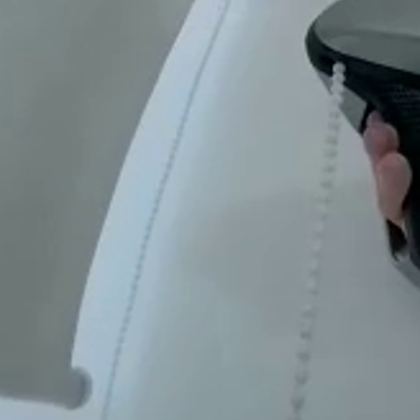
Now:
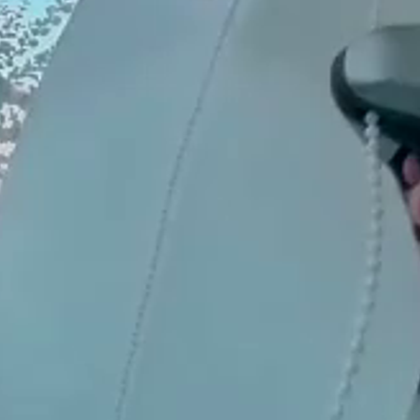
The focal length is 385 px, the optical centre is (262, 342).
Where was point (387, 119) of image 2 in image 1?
on the gripper
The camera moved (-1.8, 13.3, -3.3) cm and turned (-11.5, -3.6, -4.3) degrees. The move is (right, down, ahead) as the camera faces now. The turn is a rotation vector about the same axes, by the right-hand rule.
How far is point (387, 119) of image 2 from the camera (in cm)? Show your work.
Match in image 1: it moves with the camera, so can't triangulate
Estimated depth ≈ 11.4 cm
